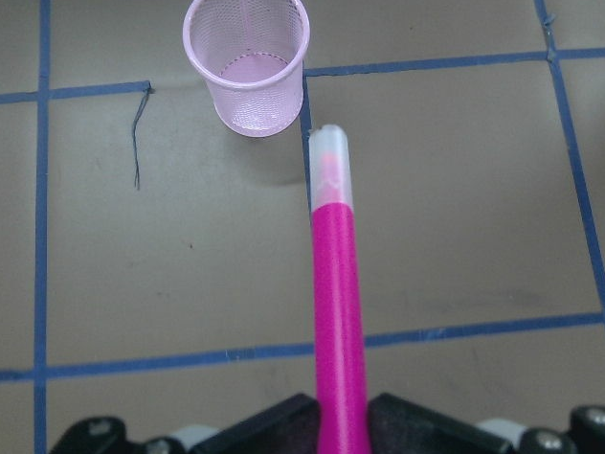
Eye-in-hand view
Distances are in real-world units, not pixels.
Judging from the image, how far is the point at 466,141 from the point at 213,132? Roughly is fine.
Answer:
23 cm
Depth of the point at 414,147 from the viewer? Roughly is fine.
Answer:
40 cm
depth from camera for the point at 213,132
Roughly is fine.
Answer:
41 cm
